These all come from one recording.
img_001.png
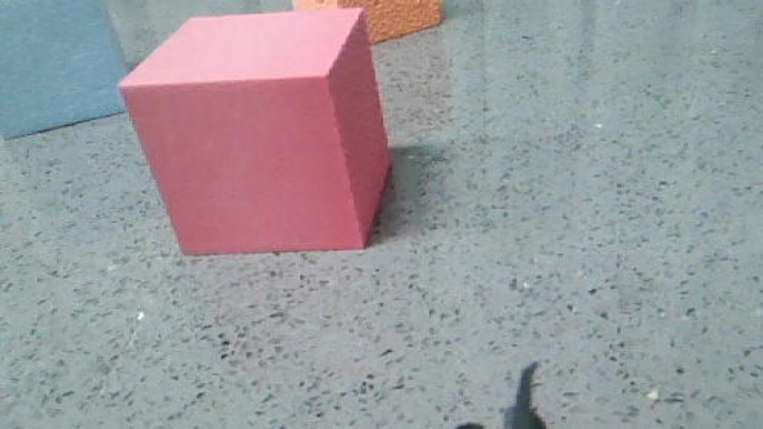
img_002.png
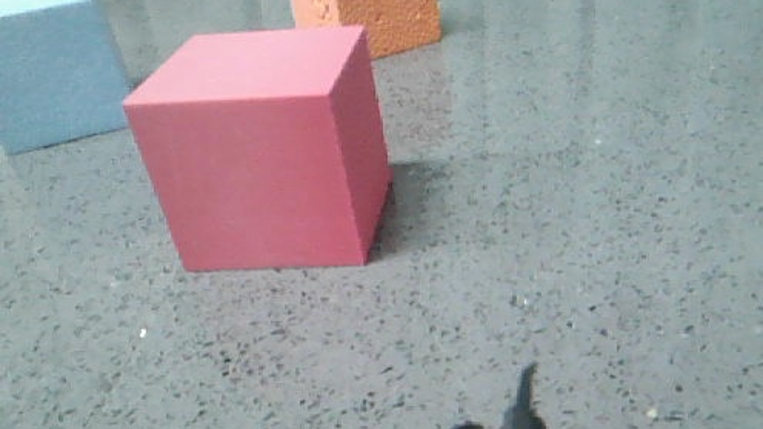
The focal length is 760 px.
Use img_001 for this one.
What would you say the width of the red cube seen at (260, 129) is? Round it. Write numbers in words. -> eight centimetres
